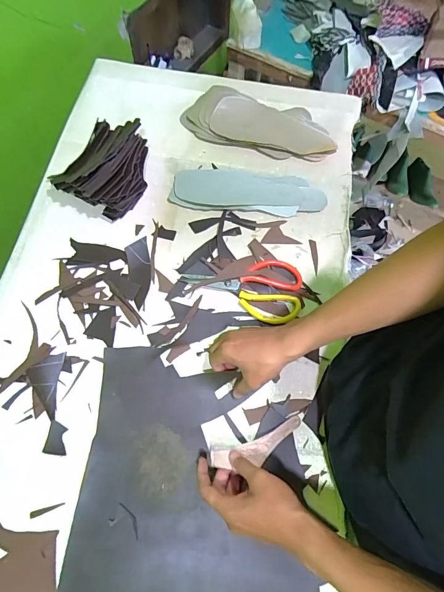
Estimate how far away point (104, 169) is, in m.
0.592
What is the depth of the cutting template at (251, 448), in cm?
49.1
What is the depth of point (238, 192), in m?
0.670
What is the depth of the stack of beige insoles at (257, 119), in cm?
74.2
